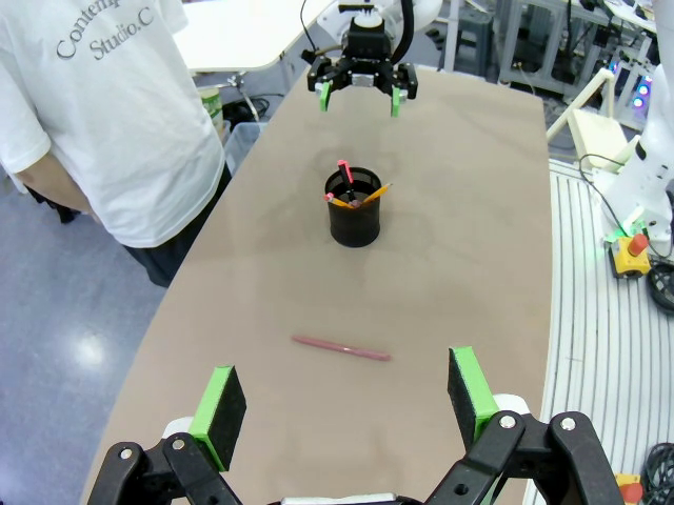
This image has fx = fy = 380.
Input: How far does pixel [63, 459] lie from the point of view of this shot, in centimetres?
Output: 124.7cm
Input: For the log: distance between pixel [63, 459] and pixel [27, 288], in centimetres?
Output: 106.5cm
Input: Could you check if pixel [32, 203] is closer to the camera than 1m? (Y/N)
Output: N
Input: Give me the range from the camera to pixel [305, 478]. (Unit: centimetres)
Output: 43.7cm
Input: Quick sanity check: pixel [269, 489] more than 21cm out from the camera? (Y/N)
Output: Y
